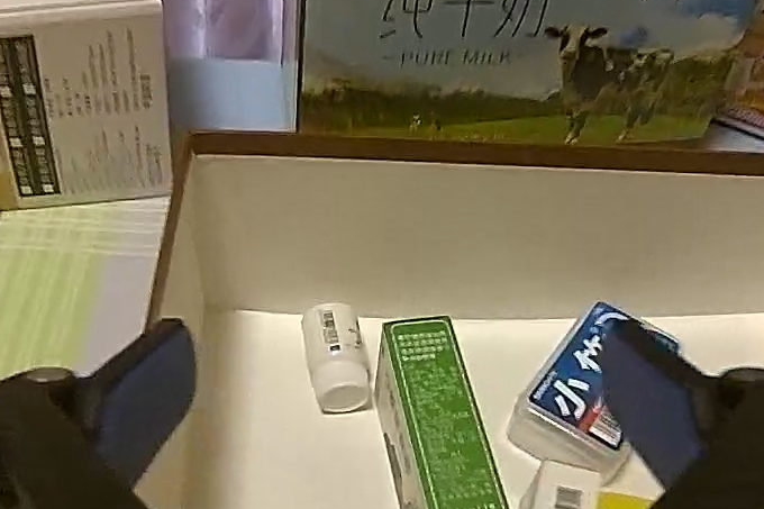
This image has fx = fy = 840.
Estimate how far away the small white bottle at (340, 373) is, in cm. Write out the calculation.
True size ≈ 5.2 cm
Edges: (327, 303), (348, 412)
Size in pixels = √((348 − 327)² + (412 − 303)²) = 111 px
Distance from the camera = focal length × true size / size in pixels = 840 × 5.2 / 111 = 39.4 cm
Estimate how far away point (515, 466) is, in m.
0.360
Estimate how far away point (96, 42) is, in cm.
39.6
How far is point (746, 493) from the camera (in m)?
0.071
